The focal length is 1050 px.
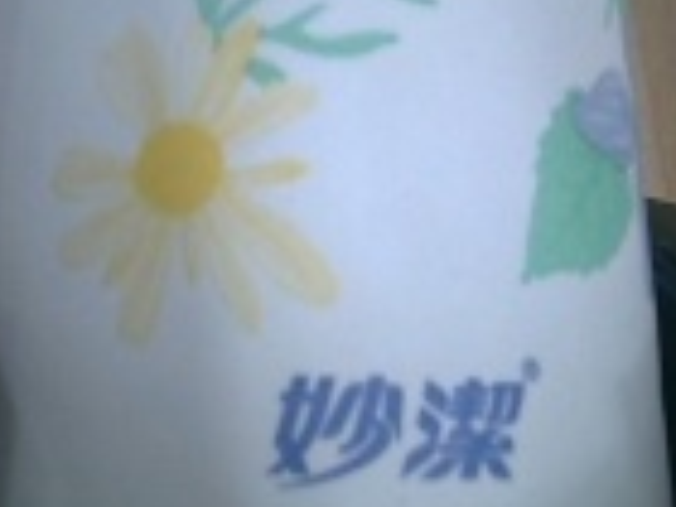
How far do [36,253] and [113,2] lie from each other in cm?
1.8

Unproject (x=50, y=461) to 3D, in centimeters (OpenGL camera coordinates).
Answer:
(-2.0, -1.4, -7.0)

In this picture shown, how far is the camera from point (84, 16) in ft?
0.221

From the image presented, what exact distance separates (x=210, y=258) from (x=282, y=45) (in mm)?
14

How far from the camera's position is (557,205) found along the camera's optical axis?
71 mm

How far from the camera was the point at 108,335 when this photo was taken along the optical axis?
2.67 inches

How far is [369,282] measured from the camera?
0.066 meters

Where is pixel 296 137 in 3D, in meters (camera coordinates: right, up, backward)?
(-0.003, 0.007, -0.065)

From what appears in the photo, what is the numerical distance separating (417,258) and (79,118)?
0.078ft

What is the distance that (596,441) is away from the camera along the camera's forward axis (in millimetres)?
72

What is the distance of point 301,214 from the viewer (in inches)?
2.58

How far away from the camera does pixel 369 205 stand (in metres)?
0.066

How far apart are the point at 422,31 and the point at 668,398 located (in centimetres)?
3.7

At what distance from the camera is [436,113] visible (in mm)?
67

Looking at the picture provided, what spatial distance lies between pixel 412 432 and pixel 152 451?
0.017m

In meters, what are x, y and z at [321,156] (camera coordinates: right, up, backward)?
(-0.001, 0.006, -0.066)

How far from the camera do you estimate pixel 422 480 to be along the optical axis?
0.067 metres

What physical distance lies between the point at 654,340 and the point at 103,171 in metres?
0.041
